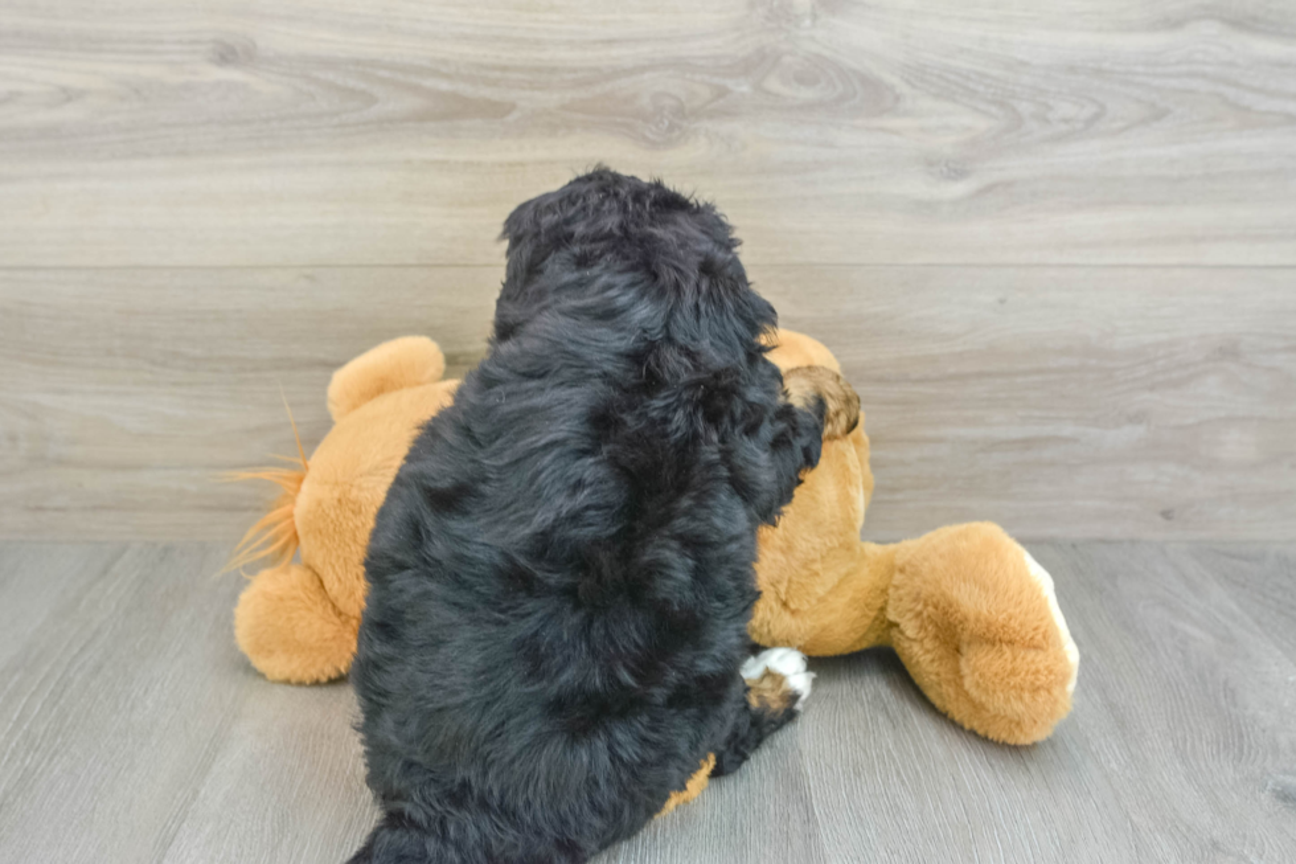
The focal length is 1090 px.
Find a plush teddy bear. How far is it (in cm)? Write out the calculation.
Location: (803, 562)
Edge pixels: (247, 476), (1061, 622)
Span in pixels = sqrt((1061 - 247)^2 + (622 - 476)^2) = 827 px
Real span ≈ 46.0 cm
Distance = focal length * real span / span in pixels = 1090 * 46.0 / 827 = 60.6 cm
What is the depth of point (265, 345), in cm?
71.4
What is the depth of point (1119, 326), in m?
0.710
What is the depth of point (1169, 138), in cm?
66.7
